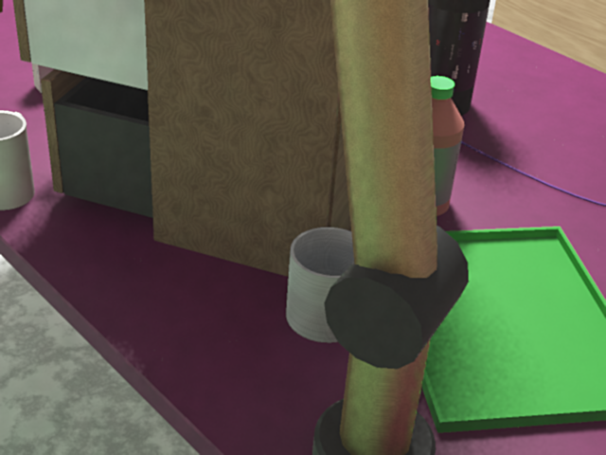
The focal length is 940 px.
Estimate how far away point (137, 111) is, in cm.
119.2
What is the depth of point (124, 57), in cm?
94.3
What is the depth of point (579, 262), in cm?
103.1
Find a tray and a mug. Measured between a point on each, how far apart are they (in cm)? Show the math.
Tray: pixel (519, 336), depth ≈ 94.2 cm
Mug: pixel (14, 162), depth ≈ 104.1 cm
Offset across the image ≈ 56.9 cm
Depth offset = 104.1 - 94.2 = 9.9 cm
Straight-line distance = √(offset across the image² + depth offset²) = √(56.9² + 9.9²) = 57.8 cm
